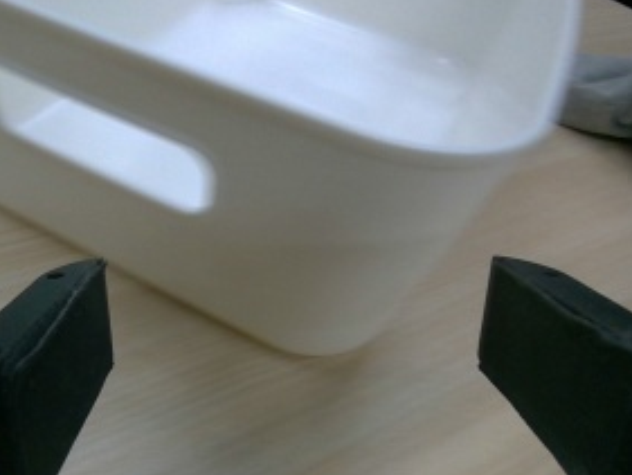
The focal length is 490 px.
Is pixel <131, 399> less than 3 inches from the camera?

No

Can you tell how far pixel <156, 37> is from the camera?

Approx. 28.2 centimetres

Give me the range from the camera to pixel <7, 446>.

Approx. 5.9 centimetres

